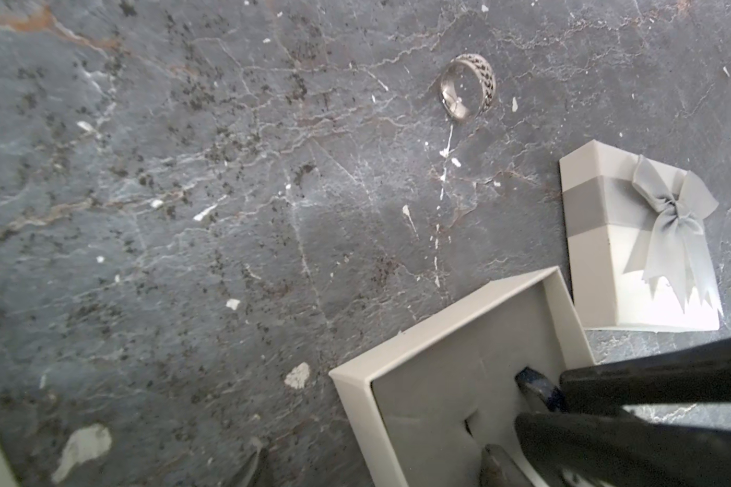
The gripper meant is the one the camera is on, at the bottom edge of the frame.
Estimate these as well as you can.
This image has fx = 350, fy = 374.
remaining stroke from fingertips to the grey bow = 7.6 cm
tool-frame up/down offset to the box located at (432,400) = Up: 1.8 cm
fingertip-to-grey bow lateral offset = Right: 13.1 cm
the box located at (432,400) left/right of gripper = Right
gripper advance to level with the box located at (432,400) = 0.7 cm
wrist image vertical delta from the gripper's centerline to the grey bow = Up: 2.5 cm
